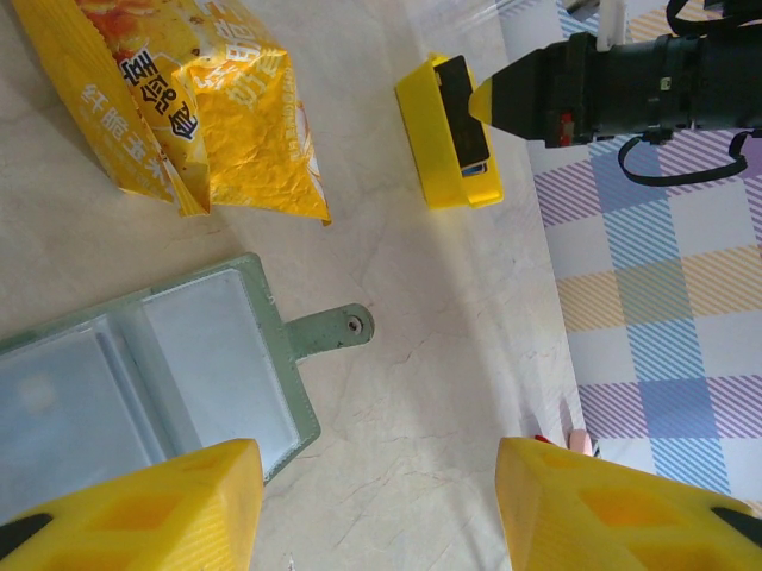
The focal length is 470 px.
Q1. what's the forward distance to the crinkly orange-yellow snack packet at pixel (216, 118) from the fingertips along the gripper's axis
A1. 4.8 in

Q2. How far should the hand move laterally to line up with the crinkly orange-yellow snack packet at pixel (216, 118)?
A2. 2.4 in left

